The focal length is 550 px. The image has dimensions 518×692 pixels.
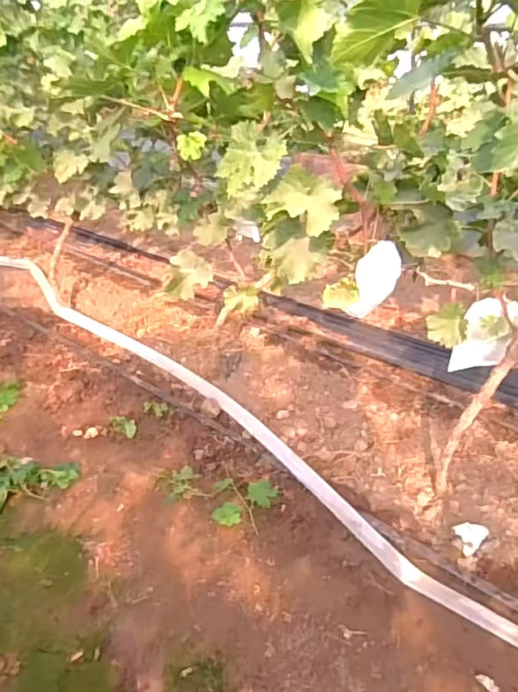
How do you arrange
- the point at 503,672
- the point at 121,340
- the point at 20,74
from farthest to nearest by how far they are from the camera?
the point at 121,340 > the point at 20,74 > the point at 503,672

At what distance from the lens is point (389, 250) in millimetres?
1691

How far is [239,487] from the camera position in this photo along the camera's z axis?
1.982 metres

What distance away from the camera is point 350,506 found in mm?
1886

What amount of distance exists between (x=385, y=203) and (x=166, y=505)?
125.8 cm

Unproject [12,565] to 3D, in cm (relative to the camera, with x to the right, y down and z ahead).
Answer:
(-82.5, 73.6, 183.3)

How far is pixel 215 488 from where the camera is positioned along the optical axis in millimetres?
1982

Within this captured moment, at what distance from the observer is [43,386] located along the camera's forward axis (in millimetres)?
2574

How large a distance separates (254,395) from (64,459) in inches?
32.45

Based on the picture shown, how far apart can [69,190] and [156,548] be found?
5.882 feet

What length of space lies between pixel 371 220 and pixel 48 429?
157.9cm

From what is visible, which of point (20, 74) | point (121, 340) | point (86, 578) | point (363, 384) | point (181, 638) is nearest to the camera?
point (181, 638)

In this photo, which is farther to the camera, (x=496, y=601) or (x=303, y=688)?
(x=496, y=601)

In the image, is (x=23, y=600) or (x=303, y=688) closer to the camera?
(x=303, y=688)

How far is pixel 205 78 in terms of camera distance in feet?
3.995

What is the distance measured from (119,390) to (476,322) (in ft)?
5.075

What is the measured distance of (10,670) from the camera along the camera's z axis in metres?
1.545

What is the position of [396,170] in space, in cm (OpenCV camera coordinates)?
(40.9, -52.0, 162.5)

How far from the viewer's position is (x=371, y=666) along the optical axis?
1505 millimetres

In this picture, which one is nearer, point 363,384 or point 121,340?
point 363,384

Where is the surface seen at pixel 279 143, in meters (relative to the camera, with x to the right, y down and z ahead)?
(0.048, -0.476, 1.285)

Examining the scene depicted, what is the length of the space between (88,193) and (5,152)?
0.412 m

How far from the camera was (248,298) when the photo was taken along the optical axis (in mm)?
2109
